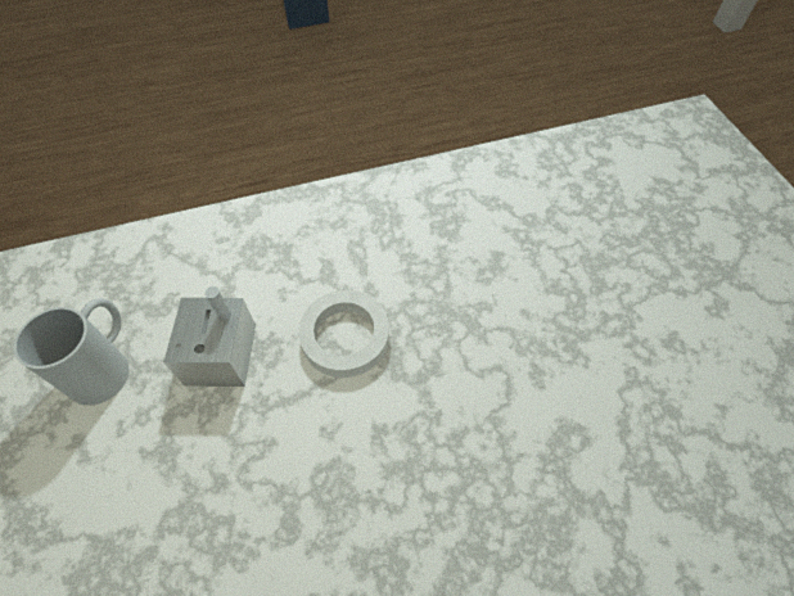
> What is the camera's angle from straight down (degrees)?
Around 32°
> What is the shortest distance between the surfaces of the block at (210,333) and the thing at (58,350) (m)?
Around 0.07 meters
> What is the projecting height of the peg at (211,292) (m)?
Around 0.05 meters
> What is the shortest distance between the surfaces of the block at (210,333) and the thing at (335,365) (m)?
Around 0.06 meters
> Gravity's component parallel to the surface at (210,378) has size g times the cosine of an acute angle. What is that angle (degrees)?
Around 0°
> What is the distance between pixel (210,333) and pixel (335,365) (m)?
Around 0.15 meters
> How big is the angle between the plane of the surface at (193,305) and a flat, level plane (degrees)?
Around 0°
